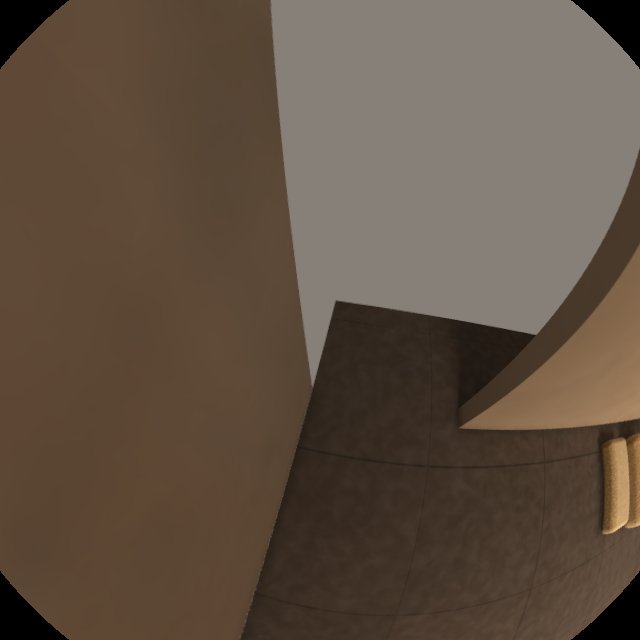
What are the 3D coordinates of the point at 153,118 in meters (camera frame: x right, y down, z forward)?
(-0.091, -0.110, 0.079)

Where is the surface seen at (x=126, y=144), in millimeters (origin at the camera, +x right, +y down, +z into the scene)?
(-96, -87, 72)

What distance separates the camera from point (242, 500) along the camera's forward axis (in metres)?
0.285

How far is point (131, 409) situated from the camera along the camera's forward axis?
0.108 m

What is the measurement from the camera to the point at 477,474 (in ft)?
1.789

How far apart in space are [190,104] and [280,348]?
343mm

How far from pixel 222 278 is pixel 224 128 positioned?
5.01 inches

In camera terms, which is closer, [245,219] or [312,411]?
[245,219]

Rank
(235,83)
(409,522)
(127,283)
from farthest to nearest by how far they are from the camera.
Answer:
(409,522)
(235,83)
(127,283)

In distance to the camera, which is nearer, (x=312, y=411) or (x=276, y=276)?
(x=276, y=276)

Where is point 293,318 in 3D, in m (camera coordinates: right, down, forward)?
(-0.047, -0.003, 0.436)

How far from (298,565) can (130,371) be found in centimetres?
70.6

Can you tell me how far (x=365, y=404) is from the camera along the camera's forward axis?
73.5cm

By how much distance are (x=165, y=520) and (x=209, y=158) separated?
0.286 m

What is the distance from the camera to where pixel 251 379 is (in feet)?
0.945

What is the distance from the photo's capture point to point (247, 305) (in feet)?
0.825

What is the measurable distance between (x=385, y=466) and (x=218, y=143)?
2.534 feet

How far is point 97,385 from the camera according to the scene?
0.278 feet

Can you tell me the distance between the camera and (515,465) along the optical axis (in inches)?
20.96

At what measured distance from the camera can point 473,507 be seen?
479mm

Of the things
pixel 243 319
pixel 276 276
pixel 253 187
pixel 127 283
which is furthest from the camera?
pixel 276 276

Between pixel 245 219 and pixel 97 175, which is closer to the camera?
pixel 97 175

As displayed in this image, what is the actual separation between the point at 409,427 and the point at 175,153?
80.3cm
